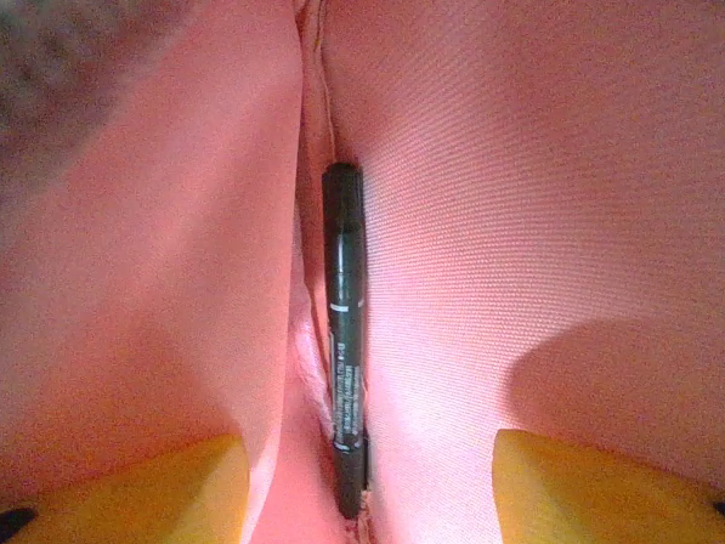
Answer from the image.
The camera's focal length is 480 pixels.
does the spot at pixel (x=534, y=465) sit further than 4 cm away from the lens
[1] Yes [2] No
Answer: 1
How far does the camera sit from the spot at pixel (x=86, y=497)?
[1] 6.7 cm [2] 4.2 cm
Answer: 1
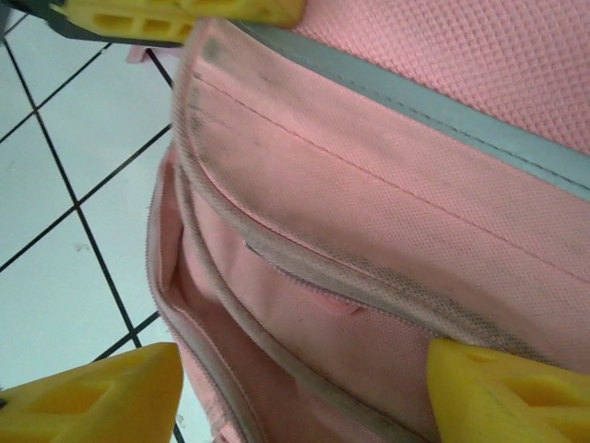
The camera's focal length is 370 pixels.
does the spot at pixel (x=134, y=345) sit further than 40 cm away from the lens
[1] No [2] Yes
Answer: 1
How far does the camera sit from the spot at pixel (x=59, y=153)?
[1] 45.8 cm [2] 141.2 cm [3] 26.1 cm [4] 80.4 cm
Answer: 3
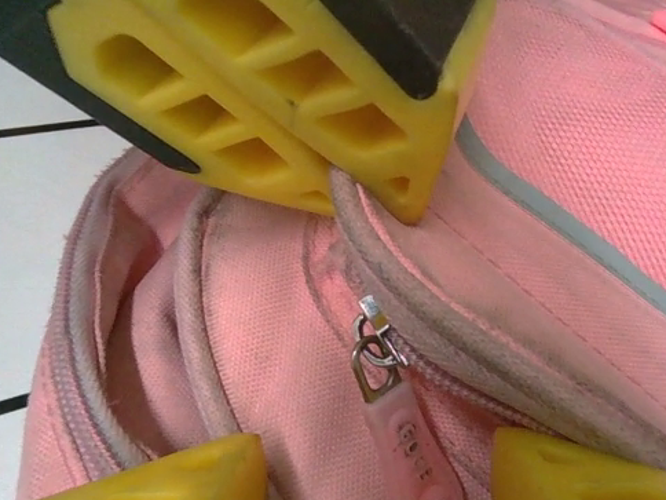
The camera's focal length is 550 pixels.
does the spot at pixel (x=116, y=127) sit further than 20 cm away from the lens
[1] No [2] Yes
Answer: 1
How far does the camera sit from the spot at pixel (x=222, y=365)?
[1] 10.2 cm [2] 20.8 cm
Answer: 1
